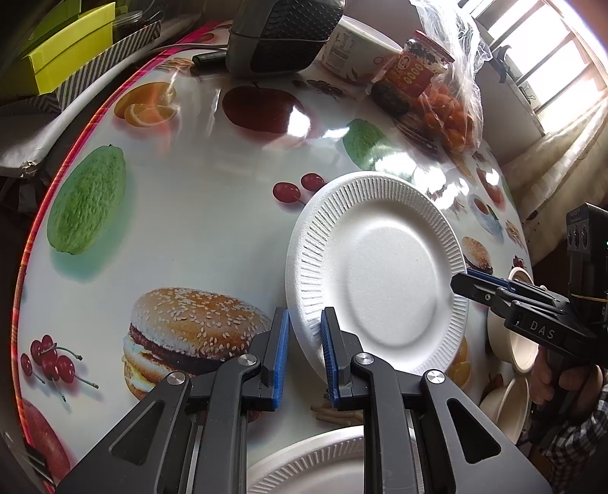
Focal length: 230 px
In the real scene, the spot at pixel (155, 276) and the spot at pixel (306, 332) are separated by 0.094 metres, point to point.
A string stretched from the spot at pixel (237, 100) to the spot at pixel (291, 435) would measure 0.280 metres.
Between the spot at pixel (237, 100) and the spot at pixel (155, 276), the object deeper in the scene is the spot at pixel (237, 100).
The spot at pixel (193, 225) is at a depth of 0.138 metres.
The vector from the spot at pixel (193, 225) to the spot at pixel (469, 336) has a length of 0.277 metres.
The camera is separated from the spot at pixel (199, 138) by 0.158 metres.
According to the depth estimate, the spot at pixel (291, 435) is 0.116 metres from the camera.
